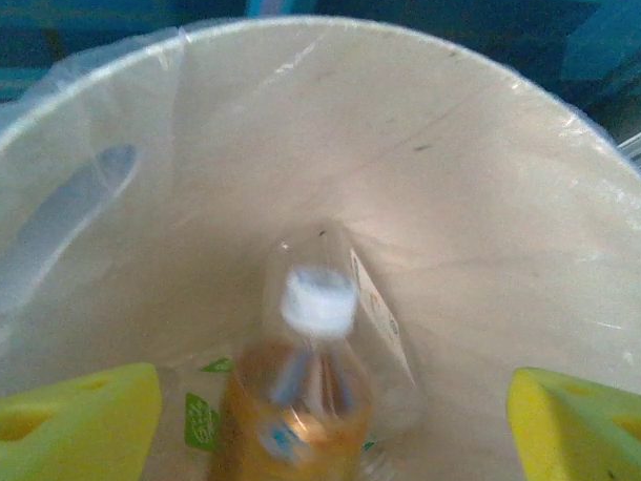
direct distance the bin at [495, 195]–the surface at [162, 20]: 7in
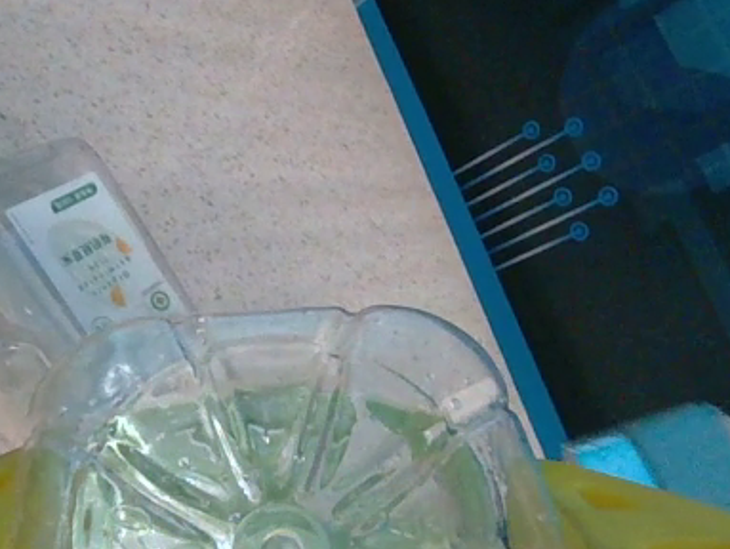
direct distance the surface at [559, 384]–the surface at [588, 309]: 3in
